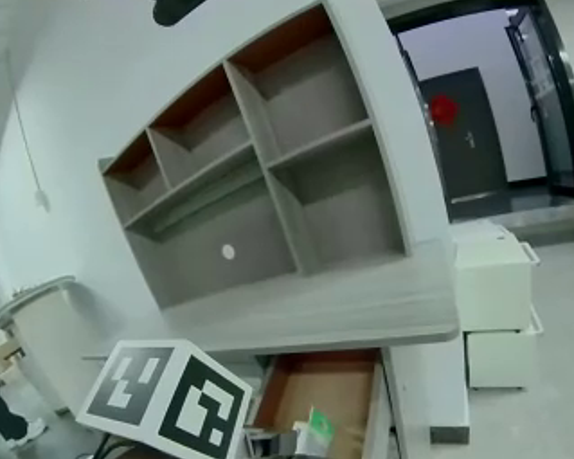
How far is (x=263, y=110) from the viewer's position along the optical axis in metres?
0.723

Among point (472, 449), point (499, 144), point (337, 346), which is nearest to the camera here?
point (337, 346)

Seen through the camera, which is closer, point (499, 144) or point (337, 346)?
point (337, 346)

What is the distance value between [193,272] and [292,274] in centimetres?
43.5

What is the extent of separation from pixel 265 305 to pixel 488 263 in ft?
2.472

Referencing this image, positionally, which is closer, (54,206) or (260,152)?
(260,152)

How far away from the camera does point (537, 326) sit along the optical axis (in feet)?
2.432

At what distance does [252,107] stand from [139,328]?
724 mm

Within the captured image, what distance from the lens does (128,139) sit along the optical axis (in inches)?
38.94

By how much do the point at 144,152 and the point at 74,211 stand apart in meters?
0.732

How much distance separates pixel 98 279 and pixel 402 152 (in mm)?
1522

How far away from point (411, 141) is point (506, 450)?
96.5 cm

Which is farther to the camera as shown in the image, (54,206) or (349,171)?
(54,206)

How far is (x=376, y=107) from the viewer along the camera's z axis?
2.069 ft

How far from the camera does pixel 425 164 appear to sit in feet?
1.993

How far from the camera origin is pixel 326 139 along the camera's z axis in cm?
56.9

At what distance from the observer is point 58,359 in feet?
3.380

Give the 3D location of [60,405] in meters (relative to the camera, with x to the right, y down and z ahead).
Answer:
(-1.582, 1.050, 1.265)

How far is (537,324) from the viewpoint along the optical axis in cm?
75.1

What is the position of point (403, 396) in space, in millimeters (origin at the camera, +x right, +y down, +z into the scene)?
(178, 239, 329)

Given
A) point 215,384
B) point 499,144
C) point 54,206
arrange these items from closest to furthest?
1. point 215,384
2. point 54,206
3. point 499,144

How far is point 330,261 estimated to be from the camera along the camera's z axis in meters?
0.739

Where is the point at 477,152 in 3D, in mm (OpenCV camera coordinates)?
(3062, -1452, 4092)
